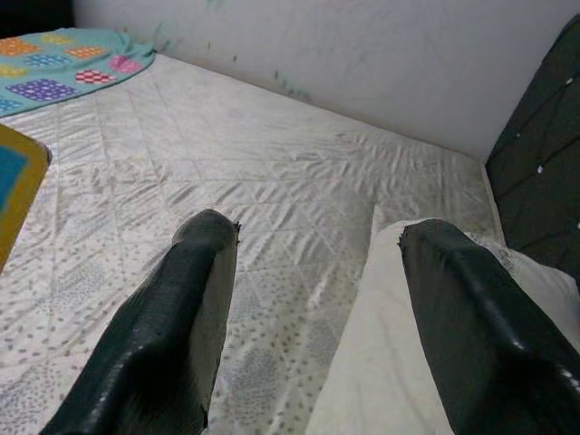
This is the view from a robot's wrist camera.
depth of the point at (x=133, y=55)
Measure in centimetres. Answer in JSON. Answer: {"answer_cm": 142.8}
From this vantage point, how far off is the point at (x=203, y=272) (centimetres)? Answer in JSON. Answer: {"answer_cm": 6.8}
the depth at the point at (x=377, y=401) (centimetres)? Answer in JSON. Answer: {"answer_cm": 37.4}
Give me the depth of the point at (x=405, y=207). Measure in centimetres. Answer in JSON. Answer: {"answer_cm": 95.8}
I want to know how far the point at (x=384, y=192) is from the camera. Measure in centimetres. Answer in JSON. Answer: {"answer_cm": 99.7}
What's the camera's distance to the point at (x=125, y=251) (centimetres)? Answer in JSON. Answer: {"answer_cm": 63.4}
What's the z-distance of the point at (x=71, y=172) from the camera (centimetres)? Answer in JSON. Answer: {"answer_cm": 78.0}
